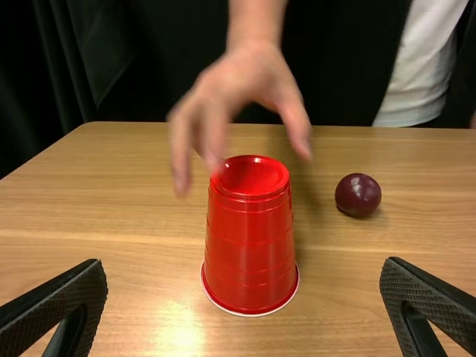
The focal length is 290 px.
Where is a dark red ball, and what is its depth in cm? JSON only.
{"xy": [358, 191], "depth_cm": 33.2}
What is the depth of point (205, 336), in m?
0.231
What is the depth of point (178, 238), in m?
0.327
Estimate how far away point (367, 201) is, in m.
0.329
